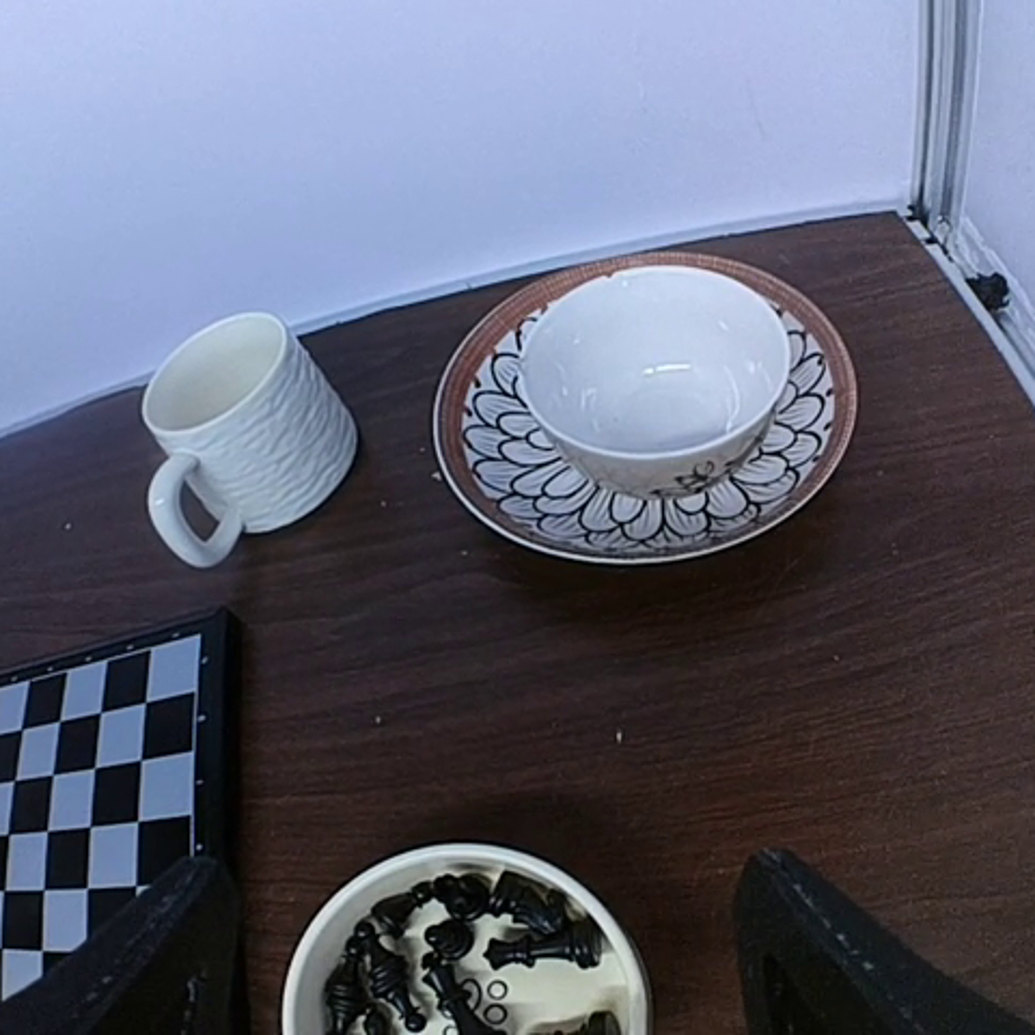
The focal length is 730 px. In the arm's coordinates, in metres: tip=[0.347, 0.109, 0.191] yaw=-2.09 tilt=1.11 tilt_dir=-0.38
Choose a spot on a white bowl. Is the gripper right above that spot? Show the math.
White bowl: pixel (658, 365)
Going straight down, the gripper lands at: (617, 955)
Error right in the image ≈ 0.051 m
Error up in the image ≈ 0.254 m
Image right, in the arm's axes = (cos(yaw), sin(yaw)) = (cos(-2.09), sin(-2.09)) = (-0.496, -0.868)
Image up, in the arm's axes = (-sin(yaw), cos(yaw)) = (0.868, -0.496)
Move = error right · image right + error up · image up = 0.051 · (-0.496, -0.868) + 0.254 · (0.868, -0.496) = (0.195, -0.170) m
New position = tip + move = (0.347, 0.109) + (0.195, -0.170) = (0.542, -0.061) m
Distance to move = √(0.195² + (-0.170)²) = 0.259 m
Lined up (within 0.02 m)? 0.259 ≥ 0.02, so no
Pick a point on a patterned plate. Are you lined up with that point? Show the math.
Patterned plate: pixel (499, 462)
Going straight down, the gripper lands at: (617, 955)
Error right in the image ≈ -0.036 m
Error up in the image ≈ 0.233 m
Image right, in the arm's axes = (cos(yaw), sin(yaw)) = (cos(-2.09), sin(-2.09)) = (-0.496, -0.868)
Image up, in the arm's axes = (-sin(yaw), cos(yaw)) = (0.868, -0.496)
Move = error right · image right + error up · image up = -0.036 · (-0.496, -0.868) + 0.233 · (0.868, -0.496) = (0.220, -0.084) m
New position = tip + move = (0.347, 0.109) + (0.220, -0.084) = (0.567, 0.025) m
Distance to move = √(0.220² + (-0.084)²) = 0.235 m
Lined up (within 0.02 m)? 0.235 ≥ 0.02, so no
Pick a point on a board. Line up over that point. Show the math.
Board: pixel (54, 781)
Going straight down, the gripper lands at: (617, 955)
Error right in the image ≈ -0.279 m
Error up in the image ≈ 0.080 m
Image right, in the arm's axes = (cos(yaw), sin(yaw)) = (cos(-2.09), sin(-2.09)) = (-0.496, -0.868)
Image up, in the arm's axes = (-sin(yaw), cos(yaw)) = (0.868, -0.496)
Move = error right · image right + error up · image up = -0.279 · (-0.496, -0.868) + 0.080 · (0.868, -0.496) = (0.208, 0.202) m
New position = tip + move = (0.347, 0.109) + (0.208, 0.202) = (0.555, 0.311) m
Distance to move = √(0.208² + 0.202²) = 0.290 m
Already lined up (within 0.02 m)? 0.290 ≥ 0.02, so no
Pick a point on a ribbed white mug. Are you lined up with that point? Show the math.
Ribbed white mug: pixel (244, 415)
Going straight down, the gripper lands at: (617, 955)
Error right in the image ≈ -0.146 m
Error up in the image ≈ 0.240 m
Image right, in the arm's axes = (cos(yaw), sin(yaw)) = (cos(-2.09), sin(-2.09)) = (-0.496, -0.868)
Image up, in the arm's axes = (-sin(yaw), cos(yaw)) = (0.868, -0.496)
Move = error right · image right + error up · image up = -0.146 · (-0.496, -0.868) + 0.240 · (0.868, -0.496) = (0.281, 0.008) m
New position = tip + move = (0.347, 0.109) + (0.281, 0.008) = (0.628, 0.117) m
Distance to move = √(0.281² + 0.008²) = 0.281 m
Lined up (within 0.02 m)? 0.281 ≥ 0.02, so no
